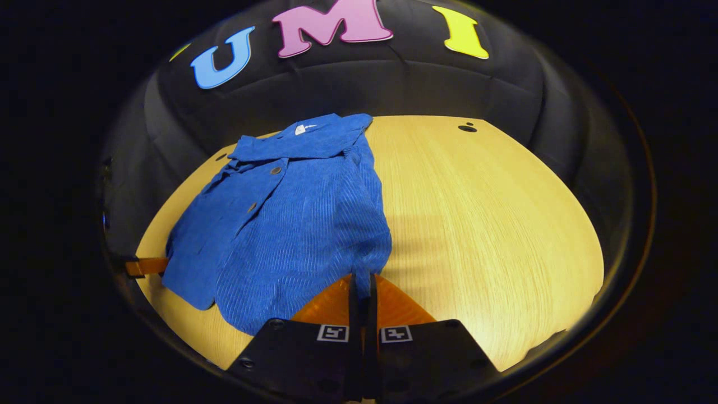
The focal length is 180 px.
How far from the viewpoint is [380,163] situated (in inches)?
11.62

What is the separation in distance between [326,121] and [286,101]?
0.177 m

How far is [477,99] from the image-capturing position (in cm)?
40.9

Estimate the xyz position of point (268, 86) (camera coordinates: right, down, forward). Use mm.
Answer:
(-314, -466, 419)

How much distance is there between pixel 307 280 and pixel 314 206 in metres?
0.107

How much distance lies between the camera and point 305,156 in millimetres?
326

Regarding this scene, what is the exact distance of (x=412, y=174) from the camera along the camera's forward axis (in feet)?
0.846

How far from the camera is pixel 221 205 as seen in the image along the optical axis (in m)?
0.254

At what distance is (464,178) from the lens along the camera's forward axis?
23.6 cm

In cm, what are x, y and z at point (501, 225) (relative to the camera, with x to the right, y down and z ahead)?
(16.6, 2.6, 16.2)

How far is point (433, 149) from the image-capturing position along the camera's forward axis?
1.031ft

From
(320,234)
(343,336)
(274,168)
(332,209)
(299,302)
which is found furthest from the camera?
(274,168)

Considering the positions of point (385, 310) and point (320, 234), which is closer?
point (385, 310)

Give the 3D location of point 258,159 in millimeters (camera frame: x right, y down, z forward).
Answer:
(-228, -119, 343)

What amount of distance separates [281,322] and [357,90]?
62.1 cm

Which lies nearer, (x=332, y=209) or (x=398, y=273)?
(x=398, y=273)

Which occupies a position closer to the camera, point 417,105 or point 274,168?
point 274,168

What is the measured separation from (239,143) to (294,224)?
15.75 inches

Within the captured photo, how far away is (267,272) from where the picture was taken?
15.2 centimetres

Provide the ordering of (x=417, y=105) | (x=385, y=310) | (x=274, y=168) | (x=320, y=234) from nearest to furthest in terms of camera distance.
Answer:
1. (x=385, y=310)
2. (x=320, y=234)
3. (x=274, y=168)
4. (x=417, y=105)

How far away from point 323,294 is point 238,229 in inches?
6.87

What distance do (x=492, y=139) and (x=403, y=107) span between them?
31.0 centimetres

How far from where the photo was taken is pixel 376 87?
44.2cm
